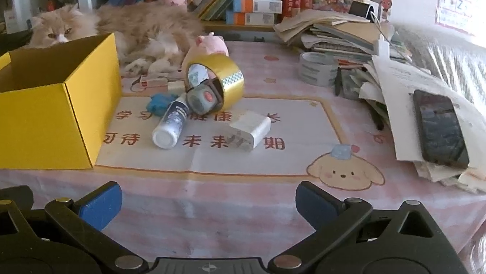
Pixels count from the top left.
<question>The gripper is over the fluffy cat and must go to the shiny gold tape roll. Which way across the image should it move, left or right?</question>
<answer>Right</answer>
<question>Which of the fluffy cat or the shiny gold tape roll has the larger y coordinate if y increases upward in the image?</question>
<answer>The fluffy cat</answer>
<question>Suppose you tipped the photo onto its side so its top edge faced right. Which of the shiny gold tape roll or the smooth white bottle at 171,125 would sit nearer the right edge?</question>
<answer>The shiny gold tape roll</answer>
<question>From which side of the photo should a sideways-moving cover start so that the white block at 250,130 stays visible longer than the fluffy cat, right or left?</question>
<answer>Left</answer>
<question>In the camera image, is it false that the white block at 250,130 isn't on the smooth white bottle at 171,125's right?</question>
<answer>Yes</answer>
